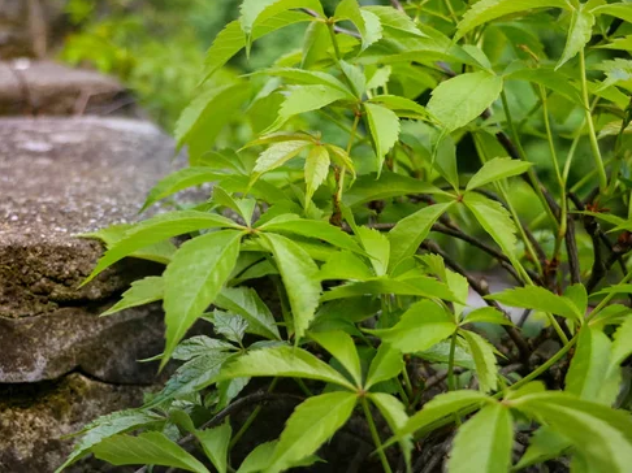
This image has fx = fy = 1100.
Measure the plant stem seen at (x=592, y=122) to the thin branch seen at (x=483, y=294), straight line. Answer in millimeters. -> I get 145 mm.
